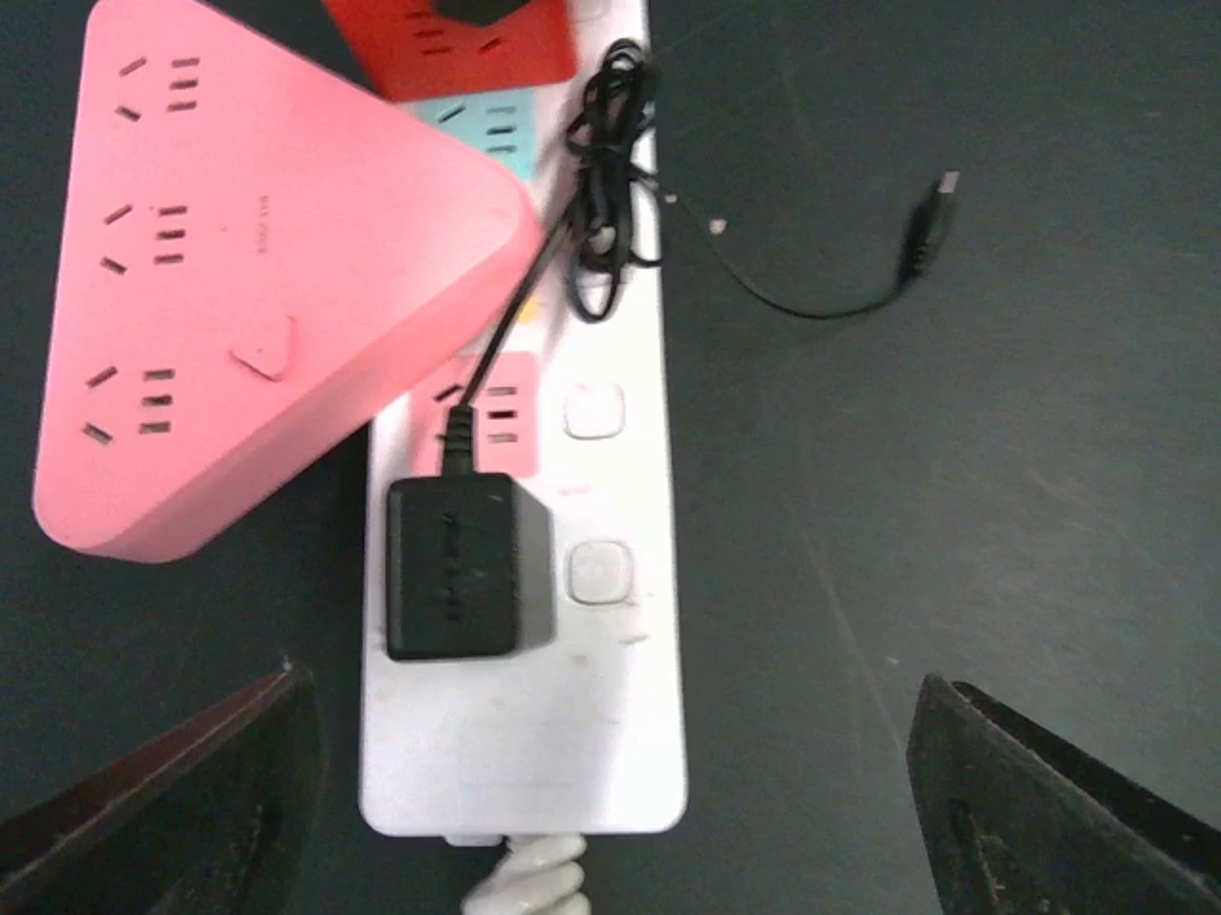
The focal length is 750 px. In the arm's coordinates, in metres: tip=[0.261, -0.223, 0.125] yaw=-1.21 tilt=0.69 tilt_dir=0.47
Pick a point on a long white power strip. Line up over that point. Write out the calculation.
Long white power strip: at (611, 753)
Spot straight below the gripper: (650, 686)
Gap right in the image ≈ -0.009 m
Gap up in the image ≈ -0.016 m
Image right, in the arm's axes = (cos(yaw), sin(yaw)) = (cos(-1.21), sin(-1.21)) = (0.353, -0.936)
Image up, in the arm's axes = (-sin(yaw), cos(yaw)) = (0.936, 0.353)
Move = gap right · image right + gap up · image up = -0.009 · (0.353, -0.936) + (-0.016) · (0.936, 0.353) = (-0.018, 0.003) m
Goal = tip + move = (0.261, -0.223) + (-0.018, 0.003) = (0.243, -0.220) m
Length of the move = √((-0.018)² + 0.003²) = 0.018 m
Lined up already (within 0.02 m)? 0.018 < 0.02, so yes
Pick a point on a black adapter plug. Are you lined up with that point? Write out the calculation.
Black adapter plug: at (468, 569)
Spot straight below the gripper: (650, 686)
Gap right in the image ≈ -0.030 m
Gap up in the image ≈ 0.023 m
Image right, in the arm's axes = (cos(yaw), sin(yaw)) = (cos(-1.21), sin(-1.21)) = (0.353, -0.936)
Image up, in the arm's axes = (-sin(yaw), cos(yaw)) = (0.936, 0.353)
Move = gap right · image right + gap up · image up = -0.030 · (0.353, -0.936) + 0.023 · (0.936, 0.353) = (0.011, 0.036) m
Goal = tip + move = (0.261, -0.223) + (0.011, 0.036) = (0.272, -0.187) m
Length of the move = √(0.011² + 0.036²) = 0.038 m
Lined up (within 0.02 m)? 0.038 ≥ 0.02, so no
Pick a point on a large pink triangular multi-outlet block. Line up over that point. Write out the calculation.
Large pink triangular multi-outlet block: at (248, 286)
Spot straight below the gripper: (650, 686)
Gap right in the image ≈ -0.091 m
Gap up in the image ≈ 0.089 m
Image right, in the arm's axes = (cos(yaw), sin(yaw)) = (cos(-1.21), sin(-1.21)) = (0.353, -0.936)
Image up, in the arm's axes = (-sin(yaw), cos(yaw)) = (0.936, 0.353)
Move = gap right · image right + gap up · image up = -0.091 · (0.353, -0.936) + 0.089 · (0.936, 0.353) = (0.051, 0.117) m
Goal = tip + move = (0.261, -0.223) + (0.051, 0.117) = (0.312, -0.106) m
Length of the move = √(0.051² + 0.117²) = 0.128 m
Lined up already (within 0.02 m)? 0.128 ≥ 0.02, so no
